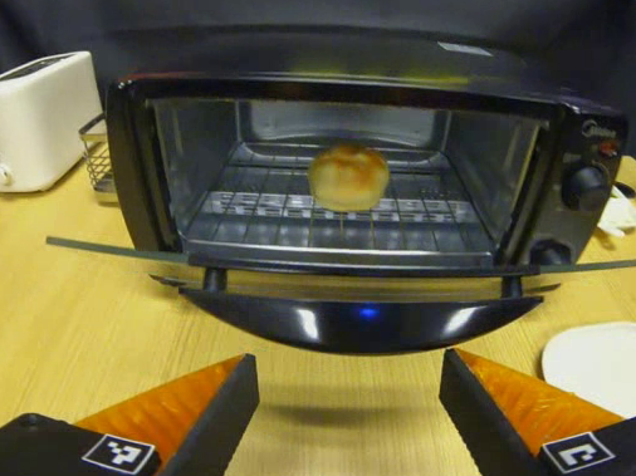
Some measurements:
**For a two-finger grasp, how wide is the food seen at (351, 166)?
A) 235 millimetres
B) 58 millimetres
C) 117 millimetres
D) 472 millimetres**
B)

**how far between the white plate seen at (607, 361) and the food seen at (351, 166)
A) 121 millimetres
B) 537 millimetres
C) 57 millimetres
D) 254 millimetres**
D)

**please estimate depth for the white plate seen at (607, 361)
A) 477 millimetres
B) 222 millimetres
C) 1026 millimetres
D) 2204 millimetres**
B)

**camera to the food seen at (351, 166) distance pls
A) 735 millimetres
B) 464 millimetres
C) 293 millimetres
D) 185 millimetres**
C)

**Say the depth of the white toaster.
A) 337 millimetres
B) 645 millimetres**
A)

